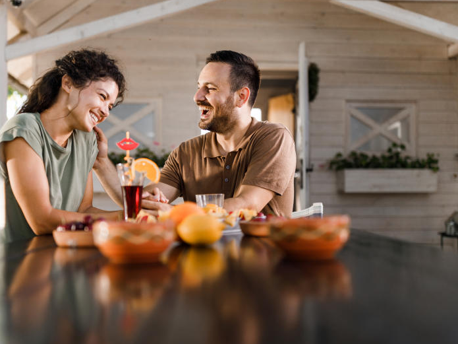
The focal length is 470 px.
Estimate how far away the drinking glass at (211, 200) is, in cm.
142.7
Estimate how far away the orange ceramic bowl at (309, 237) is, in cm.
75.1
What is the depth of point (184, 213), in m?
1.060
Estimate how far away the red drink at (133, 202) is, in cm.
132.7
